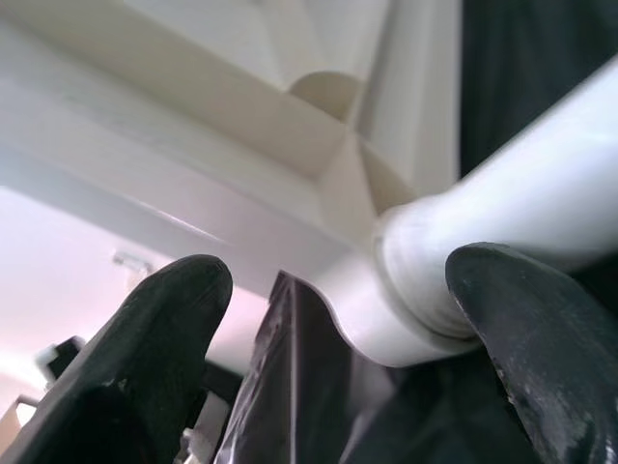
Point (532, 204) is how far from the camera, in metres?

0.077 m

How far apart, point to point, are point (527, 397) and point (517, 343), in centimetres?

0.9 cm

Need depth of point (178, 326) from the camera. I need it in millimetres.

73 mm

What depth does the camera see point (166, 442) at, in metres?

0.068 m

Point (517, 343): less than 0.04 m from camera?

no

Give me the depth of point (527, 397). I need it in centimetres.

6.9 cm

